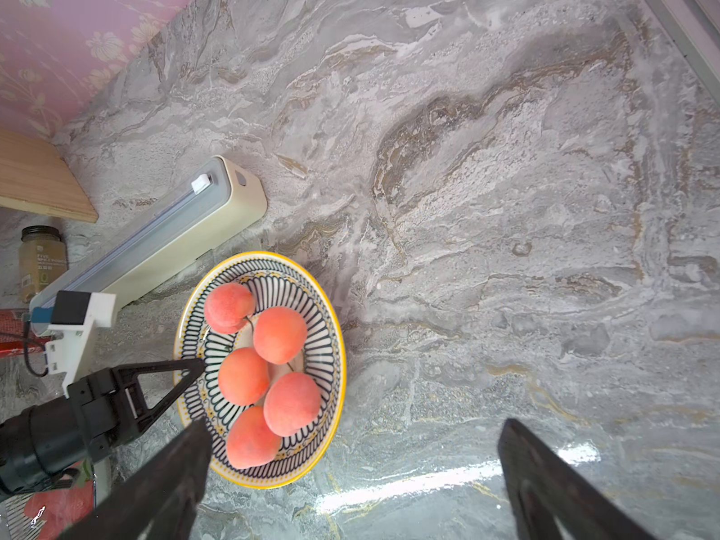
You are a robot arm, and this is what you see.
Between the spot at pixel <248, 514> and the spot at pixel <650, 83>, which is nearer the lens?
spot at pixel <650, 83>

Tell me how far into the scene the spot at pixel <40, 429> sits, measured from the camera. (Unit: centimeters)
24.6

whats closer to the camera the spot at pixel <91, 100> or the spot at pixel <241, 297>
spot at pixel <241, 297>

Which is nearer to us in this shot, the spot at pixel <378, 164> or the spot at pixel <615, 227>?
spot at pixel <615, 227>

